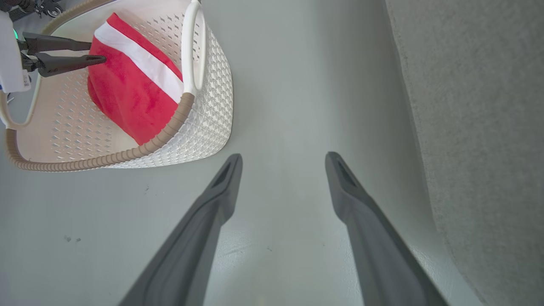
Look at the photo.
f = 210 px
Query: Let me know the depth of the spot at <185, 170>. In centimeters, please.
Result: 35.7 cm.
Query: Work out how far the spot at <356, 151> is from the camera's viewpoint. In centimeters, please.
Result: 30.4 cm.
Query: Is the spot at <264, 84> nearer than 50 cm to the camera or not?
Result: Yes.
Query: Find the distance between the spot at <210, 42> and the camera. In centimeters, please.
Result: 25.3 cm.
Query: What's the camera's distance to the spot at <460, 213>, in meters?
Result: 0.138 m.
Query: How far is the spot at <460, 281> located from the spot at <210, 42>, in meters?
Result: 0.428 m.
